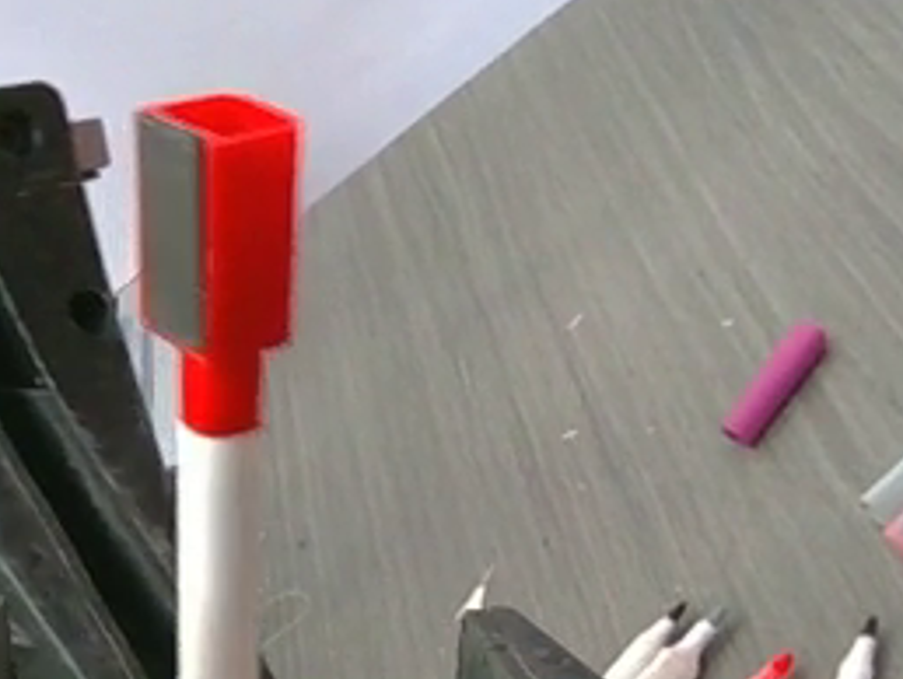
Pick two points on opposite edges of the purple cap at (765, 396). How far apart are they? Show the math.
True size ≈ 4.3 cm
Opposite edges: (733, 439), (817, 327)
Apparent size = √((817 − 733)² + (439 − 327)²) = 140 px
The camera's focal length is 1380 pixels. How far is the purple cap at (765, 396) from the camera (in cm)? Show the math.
Distance from the camera = focal length × true size / apparent size = 1380 × 4.3 / 140 = 42.4 cm
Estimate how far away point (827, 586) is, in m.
0.38
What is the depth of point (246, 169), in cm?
12.8
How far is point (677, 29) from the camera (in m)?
0.58
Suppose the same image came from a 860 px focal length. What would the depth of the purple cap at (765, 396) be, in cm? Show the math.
Distance from the camera = focal length × true size / apparent size = 860 × 4.3 / 140 = 26.4 cm
